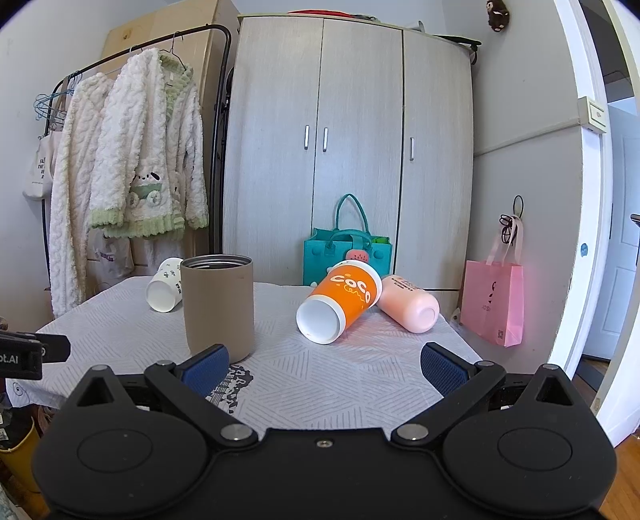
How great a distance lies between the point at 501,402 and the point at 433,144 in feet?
4.198

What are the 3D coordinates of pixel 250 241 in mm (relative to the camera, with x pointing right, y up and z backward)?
(-293, 150, -1159)

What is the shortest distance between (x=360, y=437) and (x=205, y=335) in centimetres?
25.3

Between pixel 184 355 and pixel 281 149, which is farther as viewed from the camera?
pixel 281 149

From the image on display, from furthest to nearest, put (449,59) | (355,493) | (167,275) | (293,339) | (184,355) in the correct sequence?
(449,59) > (167,275) > (293,339) > (184,355) > (355,493)

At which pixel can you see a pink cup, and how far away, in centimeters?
(408,304), 39.4 centimeters

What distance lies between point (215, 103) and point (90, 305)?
111.2cm

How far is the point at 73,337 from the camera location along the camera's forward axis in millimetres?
281

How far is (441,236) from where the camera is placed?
1227mm

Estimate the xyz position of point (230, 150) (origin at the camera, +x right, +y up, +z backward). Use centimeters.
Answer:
(-36.7, 50.7, -105.8)

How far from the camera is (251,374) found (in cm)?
28.3

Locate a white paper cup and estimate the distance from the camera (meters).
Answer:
(164,290), 0.395 meters

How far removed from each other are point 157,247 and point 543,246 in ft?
4.604

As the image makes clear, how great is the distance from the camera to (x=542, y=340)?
70.5 cm

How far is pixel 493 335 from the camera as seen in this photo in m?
0.878

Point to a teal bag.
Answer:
[346,256]

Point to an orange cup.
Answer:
(340, 306)

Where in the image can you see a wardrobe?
(348, 160)

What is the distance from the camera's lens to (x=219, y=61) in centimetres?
109.8

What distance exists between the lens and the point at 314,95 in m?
1.029

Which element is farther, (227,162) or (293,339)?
(227,162)

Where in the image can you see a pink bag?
(492, 306)

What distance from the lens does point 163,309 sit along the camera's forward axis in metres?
0.402
